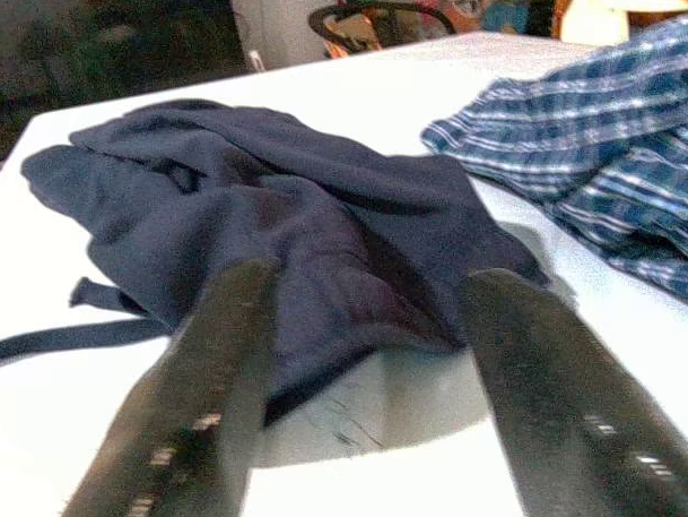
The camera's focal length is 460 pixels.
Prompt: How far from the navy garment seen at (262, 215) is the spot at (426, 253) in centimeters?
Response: About 8.4 centimetres.

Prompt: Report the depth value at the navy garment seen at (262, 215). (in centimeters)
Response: About 20.9 centimetres.

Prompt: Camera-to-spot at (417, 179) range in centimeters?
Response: About 25.8 centimetres.

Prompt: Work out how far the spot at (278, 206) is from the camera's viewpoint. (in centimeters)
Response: About 21.9 centimetres.

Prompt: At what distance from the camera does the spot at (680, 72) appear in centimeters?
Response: About 19.3 centimetres.

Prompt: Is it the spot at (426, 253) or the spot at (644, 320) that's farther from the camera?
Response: The spot at (426, 253).

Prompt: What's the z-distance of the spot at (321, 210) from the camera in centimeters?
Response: About 21.1 centimetres.

